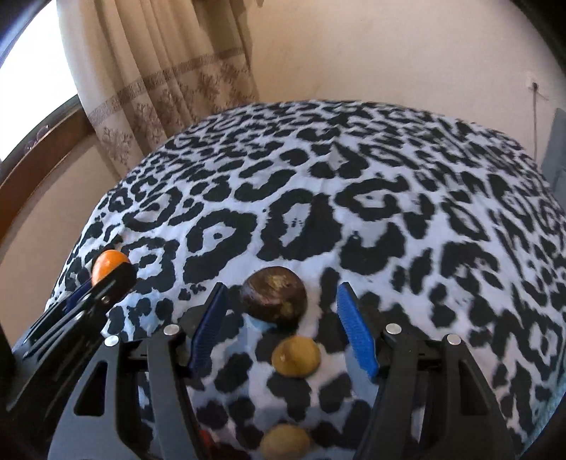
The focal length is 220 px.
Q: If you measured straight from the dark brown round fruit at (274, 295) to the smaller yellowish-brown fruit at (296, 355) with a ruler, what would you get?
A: 3.8 centimeters
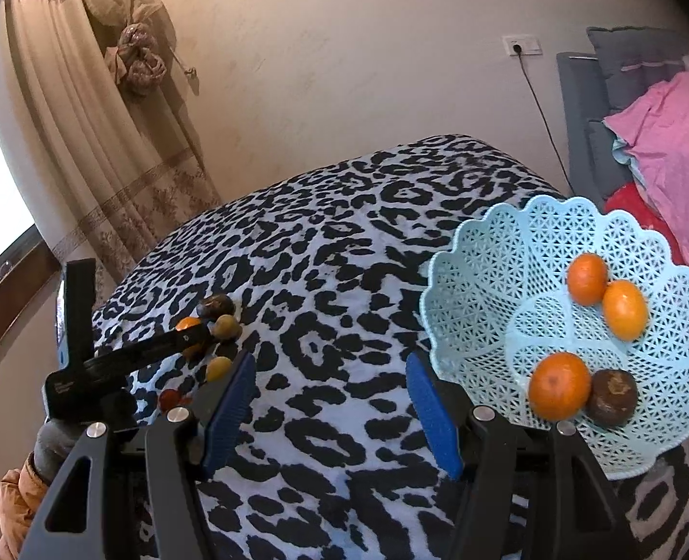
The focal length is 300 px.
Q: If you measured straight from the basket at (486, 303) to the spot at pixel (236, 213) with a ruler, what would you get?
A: 48.5 centimeters
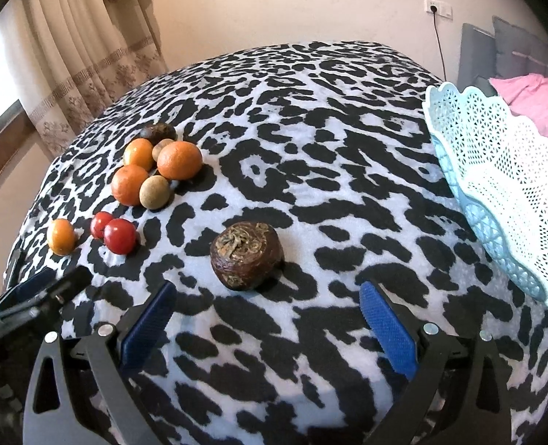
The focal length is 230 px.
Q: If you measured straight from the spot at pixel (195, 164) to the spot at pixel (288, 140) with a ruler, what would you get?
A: 8.3 centimeters
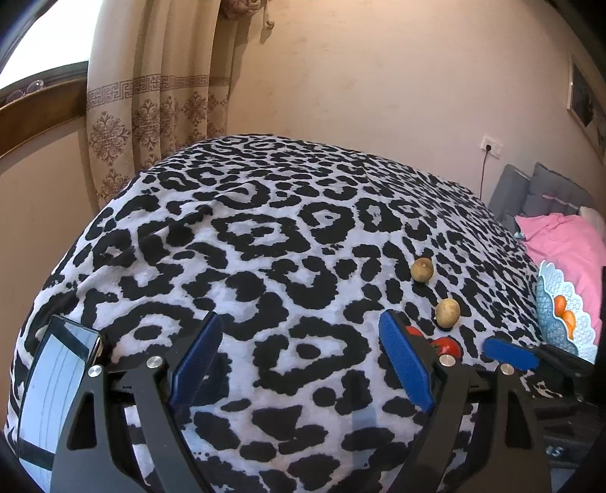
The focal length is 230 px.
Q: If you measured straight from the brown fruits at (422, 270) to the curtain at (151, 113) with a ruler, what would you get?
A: 68.4 centimeters
